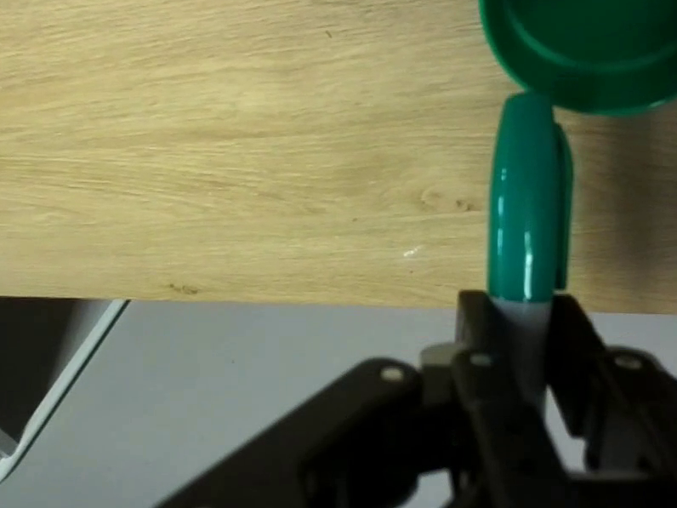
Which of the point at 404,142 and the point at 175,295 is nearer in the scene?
the point at 404,142

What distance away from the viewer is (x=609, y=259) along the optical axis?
35.2 centimetres

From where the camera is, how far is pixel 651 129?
11.59 inches

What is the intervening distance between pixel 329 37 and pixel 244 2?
0.146ft

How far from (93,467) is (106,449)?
0.028 m

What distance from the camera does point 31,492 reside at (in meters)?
0.867

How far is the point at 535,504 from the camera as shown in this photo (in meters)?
0.076

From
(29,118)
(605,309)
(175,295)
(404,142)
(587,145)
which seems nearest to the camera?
(587,145)

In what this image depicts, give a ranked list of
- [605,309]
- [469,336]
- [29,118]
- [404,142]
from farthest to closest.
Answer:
[29,118] > [605,309] > [404,142] > [469,336]

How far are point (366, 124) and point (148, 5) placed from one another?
0.125 m

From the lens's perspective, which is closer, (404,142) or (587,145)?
(587,145)

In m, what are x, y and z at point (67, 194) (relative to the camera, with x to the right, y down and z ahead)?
(-0.188, -0.041, 0.456)

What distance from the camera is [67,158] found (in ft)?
1.410

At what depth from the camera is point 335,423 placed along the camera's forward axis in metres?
0.104

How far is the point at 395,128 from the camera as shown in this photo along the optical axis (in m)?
0.338

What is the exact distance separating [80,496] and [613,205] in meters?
0.779

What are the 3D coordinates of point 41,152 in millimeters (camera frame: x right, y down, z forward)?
(-194, -66, 433)

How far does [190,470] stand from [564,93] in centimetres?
71.6

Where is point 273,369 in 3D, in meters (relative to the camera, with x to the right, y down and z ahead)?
(-0.088, 0.160, 0.865)

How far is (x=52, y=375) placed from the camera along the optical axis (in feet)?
3.566

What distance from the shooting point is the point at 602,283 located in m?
0.364

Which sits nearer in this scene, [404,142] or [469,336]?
[469,336]

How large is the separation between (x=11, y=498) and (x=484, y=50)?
87.9 centimetres
